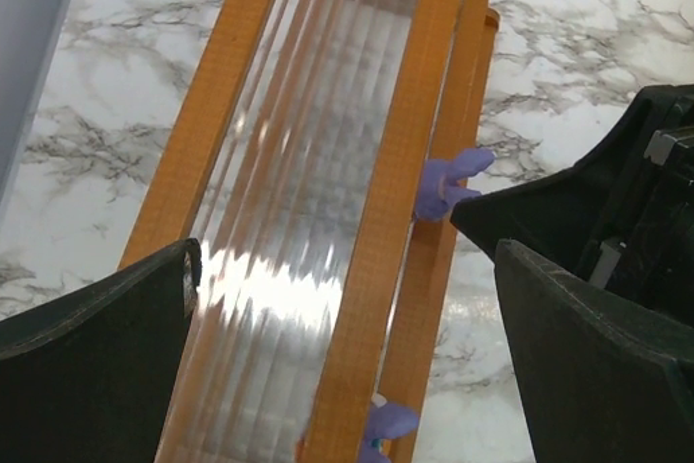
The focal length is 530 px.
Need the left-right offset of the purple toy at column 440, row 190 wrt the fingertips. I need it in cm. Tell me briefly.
Something like 4.6 centimeters right.

